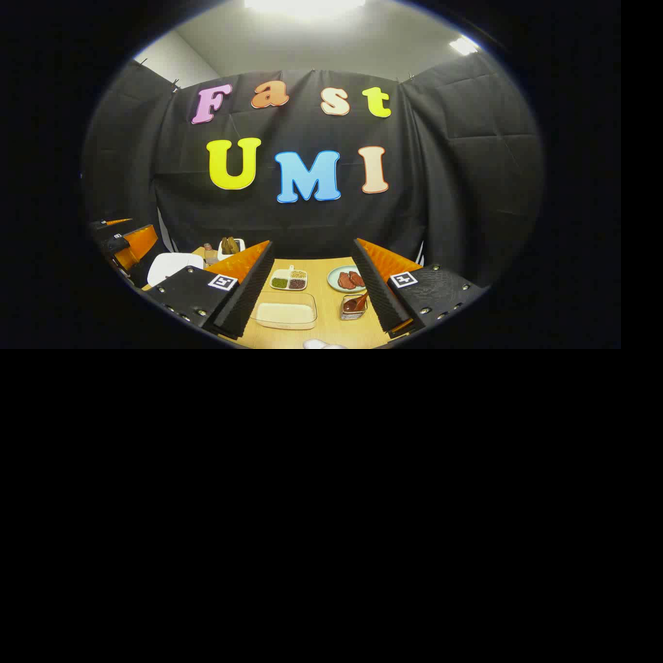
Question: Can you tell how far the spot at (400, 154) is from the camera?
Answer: 906 mm

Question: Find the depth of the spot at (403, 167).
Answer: 890 mm

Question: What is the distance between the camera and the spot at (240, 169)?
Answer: 813 mm

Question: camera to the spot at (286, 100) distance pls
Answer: 859 mm

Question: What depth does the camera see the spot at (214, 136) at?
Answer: 814 mm

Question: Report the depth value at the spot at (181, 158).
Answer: 746 mm

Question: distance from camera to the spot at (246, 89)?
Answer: 846 mm

